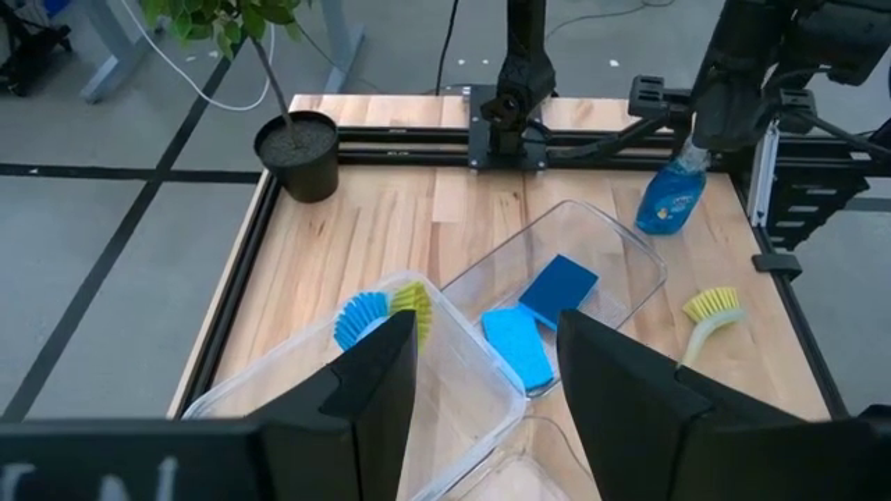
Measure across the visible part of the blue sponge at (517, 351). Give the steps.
Real span: about 10.2 cm
Edges: (503, 309), (531, 389)
Apparent span = sqrt((531 - 503)^2 + (389 - 309)^2) = 85 px
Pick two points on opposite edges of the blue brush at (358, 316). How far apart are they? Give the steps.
Real span: about 6.2 cm
Edges: (334, 337), (385, 295)
Apparent span = sqrt((385 - 334)^2 + (337 - 295)^2) = 66 px
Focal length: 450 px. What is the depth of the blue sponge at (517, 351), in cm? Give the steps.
Depth = focal length * real span / apparent span = 450 * 10.2 / 85 = 54.0 cm
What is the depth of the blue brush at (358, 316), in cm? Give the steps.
Depth = focal length * real span / apparent span = 450 * 6.2 / 66 = 42.3 cm
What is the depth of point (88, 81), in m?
2.369
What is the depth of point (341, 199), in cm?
70.8
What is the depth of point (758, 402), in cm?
6.2
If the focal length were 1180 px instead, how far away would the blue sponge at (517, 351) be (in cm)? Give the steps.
Depth = focal length * real span / apparent span = 1180 * 10.2 / 85 = 141.6 cm
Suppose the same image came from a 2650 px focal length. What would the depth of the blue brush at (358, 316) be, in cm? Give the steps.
Depth = focal length * real span / apparent span = 2650 * 6.2 / 66 = 248.9 cm
